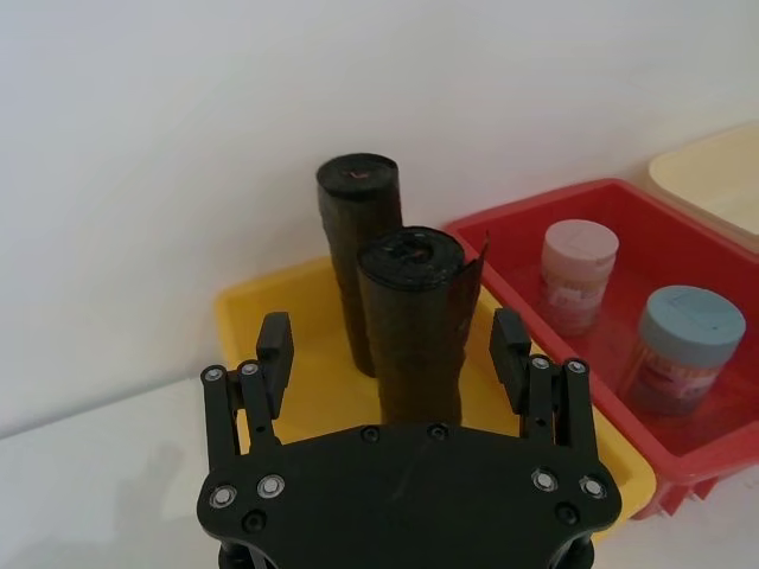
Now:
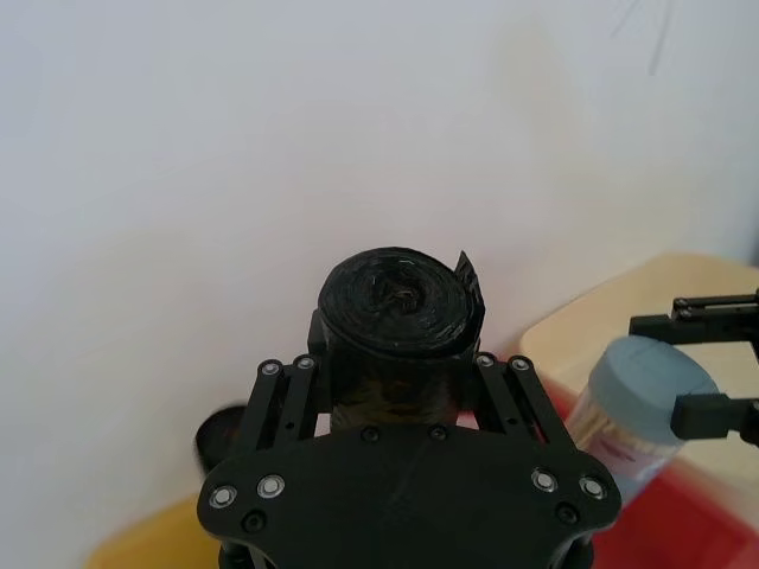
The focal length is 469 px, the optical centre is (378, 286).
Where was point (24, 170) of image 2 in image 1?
out of view
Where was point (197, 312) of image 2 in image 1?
[328, 48]
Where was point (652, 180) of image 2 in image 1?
out of view
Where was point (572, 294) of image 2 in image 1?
[719, 124]
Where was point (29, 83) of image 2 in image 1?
out of view
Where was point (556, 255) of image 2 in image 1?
[712, 68]
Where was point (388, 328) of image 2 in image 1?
moved
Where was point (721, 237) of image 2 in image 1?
out of view
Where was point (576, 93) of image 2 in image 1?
out of view
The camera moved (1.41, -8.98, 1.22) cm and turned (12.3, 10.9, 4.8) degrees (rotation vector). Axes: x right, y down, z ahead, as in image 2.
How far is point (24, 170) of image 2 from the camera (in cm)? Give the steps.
Same point in image 1: out of view, so can't triangulate
Estimated depth ≈ 20.6 cm
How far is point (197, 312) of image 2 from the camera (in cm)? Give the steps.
Same point in image 1: (328, 48)
Lens distortion: small
Corrected for the turn = (328, 48) rotated by (-12.3, -10.9, -4.8) degrees = (227, 165)
Parallax in y = 165 - 312 = -147 px
Pixels from centre = 165 - 286 = -121 px
Depth = (focal length × move down - pixels from centre × move ahead) / parallax = (469 × (-8.98) - (-121) × 1.22) / (-147) = (-4211.62 - (-147.62)) / (-147) = -4064 / (-147) = 27.6 cm
